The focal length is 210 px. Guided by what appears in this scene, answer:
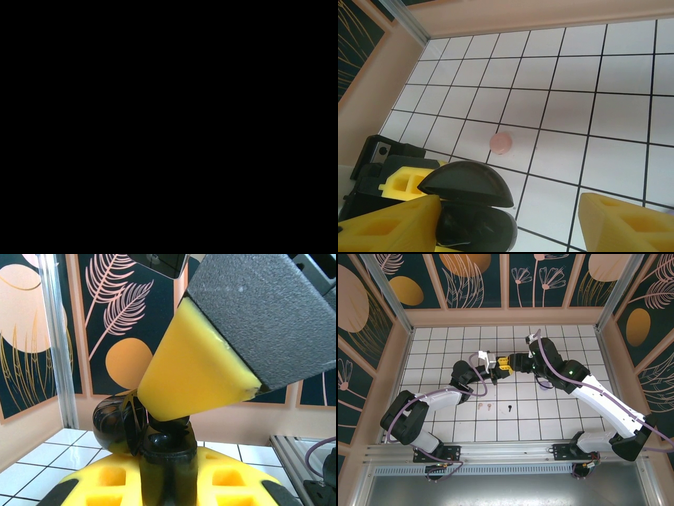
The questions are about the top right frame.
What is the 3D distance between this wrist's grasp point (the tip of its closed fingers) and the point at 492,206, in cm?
1.2

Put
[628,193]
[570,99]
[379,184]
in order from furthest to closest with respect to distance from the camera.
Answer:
[570,99]
[628,193]
[379,184]

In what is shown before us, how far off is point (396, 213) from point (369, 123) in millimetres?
725

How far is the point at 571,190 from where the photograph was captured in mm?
374

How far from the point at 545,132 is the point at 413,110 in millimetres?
420

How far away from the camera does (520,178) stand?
419 millimetres

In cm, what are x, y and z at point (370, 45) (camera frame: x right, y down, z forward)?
(-43.2, -26.6, 65.5)

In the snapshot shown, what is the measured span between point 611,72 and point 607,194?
0.256m

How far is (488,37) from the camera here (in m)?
0.650

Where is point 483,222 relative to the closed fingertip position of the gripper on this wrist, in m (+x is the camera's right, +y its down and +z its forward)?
(-0.012, 0.009, 0.002)

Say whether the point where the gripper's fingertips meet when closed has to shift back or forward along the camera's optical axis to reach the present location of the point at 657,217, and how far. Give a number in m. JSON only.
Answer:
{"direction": "back", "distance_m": 0.026}

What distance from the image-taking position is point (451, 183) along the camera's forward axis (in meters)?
0.094

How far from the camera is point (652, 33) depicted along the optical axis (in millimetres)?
447

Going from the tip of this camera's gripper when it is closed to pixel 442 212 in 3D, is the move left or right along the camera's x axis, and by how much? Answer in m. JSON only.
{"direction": "left", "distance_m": 0.031}

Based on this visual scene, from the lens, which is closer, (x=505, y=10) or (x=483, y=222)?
(x=483, y=222)

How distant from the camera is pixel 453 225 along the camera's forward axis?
0.304 ft

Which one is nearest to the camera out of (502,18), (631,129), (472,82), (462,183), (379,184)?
(462,183)

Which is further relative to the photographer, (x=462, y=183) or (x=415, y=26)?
(x=415, y=26)

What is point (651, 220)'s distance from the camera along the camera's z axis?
6.8cm

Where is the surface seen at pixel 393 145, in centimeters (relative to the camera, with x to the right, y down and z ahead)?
(-8.8, 1.3, 16.2)

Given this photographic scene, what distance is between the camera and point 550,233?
35.8 cm

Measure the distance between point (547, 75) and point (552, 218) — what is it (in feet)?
1.047

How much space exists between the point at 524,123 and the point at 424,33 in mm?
598

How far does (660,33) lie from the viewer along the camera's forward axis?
17.33 inches

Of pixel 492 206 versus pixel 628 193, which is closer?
pixel 492 206

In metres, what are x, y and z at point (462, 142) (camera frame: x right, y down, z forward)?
(-0.106, 0.037, 0.511)

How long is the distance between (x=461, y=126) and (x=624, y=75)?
1.290 ft
